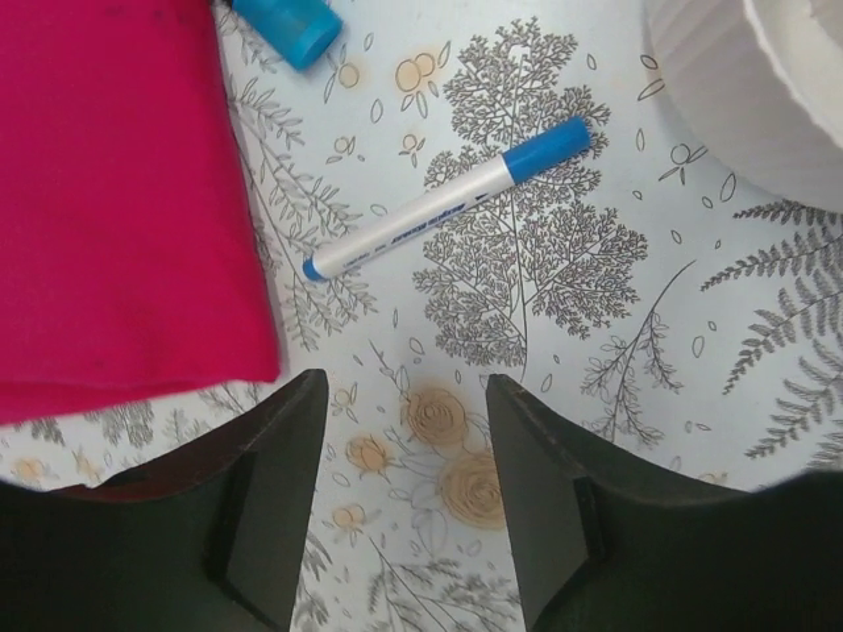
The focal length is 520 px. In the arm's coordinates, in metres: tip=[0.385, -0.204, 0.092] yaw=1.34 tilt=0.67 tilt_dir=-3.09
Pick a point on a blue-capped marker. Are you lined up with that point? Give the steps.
Blue-capped marker: pixel (563, 141)
Spot straight below the gripper: (446, 324)
Error right in the picture ≈ 0.042 m
Error up in the picture ≈ 0.071 m
Picture right, in the arm's axes = (cos(yaw), sin(yaw)) = (cos(1.34), sin(1.34)) = (0.229, 0.973)
Picture up, in the arm's axes = (-sin(yaw), cos(yaw)) = (-0.973, 0.229)
Move = error right × picture right + error up × picture up = 0.042 × (0.229, 0.973) + 0.071 × (-0.973, 0.229) = (-0.059, 0.057) m
New position = tip + move = (0.385, -0.204) + (-0.059, 0.057) = (0.326, -0.147) m
Length of the move = √((-0.059)² + 0.057²) = 0.082 m
Lined up (within 0.02 m)? 0.082 ≥ 0.02, so no
